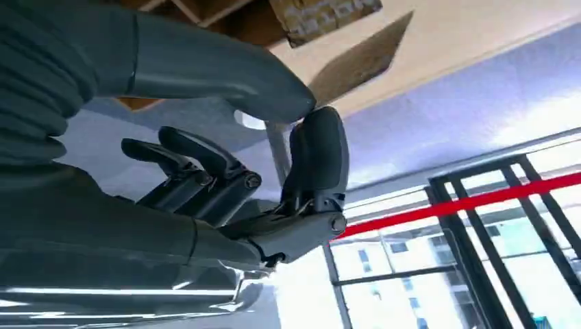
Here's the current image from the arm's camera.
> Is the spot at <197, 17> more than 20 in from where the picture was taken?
no
